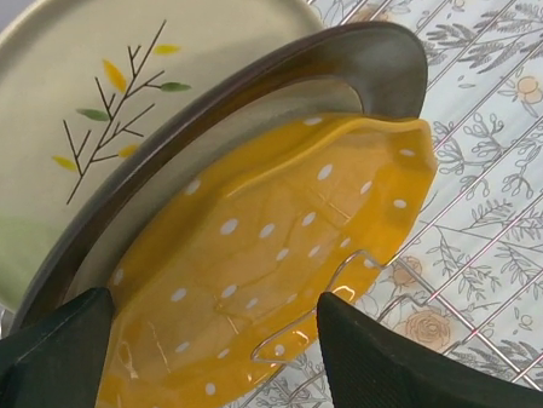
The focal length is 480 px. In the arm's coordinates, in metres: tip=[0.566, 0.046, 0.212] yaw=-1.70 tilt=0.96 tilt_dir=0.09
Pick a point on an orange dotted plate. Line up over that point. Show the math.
Orange dotted plate: pixel (220, 280)
Going straight down, the gripper lands at: (265, 287)
Error right in the picture ≈ -0.014 m
Error up in the picture ≈ 0.004 m
Picture right, in the arm's axes = (cos(yaw), sin(yaw)) = (cos(-1.70), sin(-1.70)) = (-0.129, -0.992)
Picture up, in the arm's axes = (-sin(yaw), cos(yaw)) = (0.992, -0.129)
Move = error right × picture right + error up × picture up = -0.014 × (-0.129, -0.992) + 0.004 × (0.992, -0.129) = (0.006, 0.013) m
Target = tip + move = (0.566, 0.046) + (0.006, 0.013) = (0.572, 0.059) m
Length of the move = √(0.006² + 0.013²) = 0.014 m
Lined up before the move (within 0.02 m)? 0.014 < 0.02, so yes
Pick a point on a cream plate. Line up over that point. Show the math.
Cream plate: pixel (126, 42)
Going straight down, the gripper lands at: (265, 287)
Error right in the picture ≈ -0.045 m
Error up in the picture ≈ 0.101 m
Picture right, in the arm's axes = (cos(yaw), sin(yaw)) = (cos(-1.70), sin(-1.70)) = (-0.129, -0.992)
Picture up, in the arm's axes = (-sin(yaw), cos(yaw)) = (0.992, -0.129)
Move = error right × picture right + error up × picture up = -0.045 × (-0.129, -0.992) + 0.101 × (0.992, -0.129) = (0.106, 0.032) m
Target = tip + move = (0.566, 0.046) + (0.106, 0.032) = (0.672, 0.078) m
Length of the move = √(0.106² + 0.032²) = 0.111 m
Lined up before the move (within 0.02 m)? 0.111 ≥ 0.02, so no
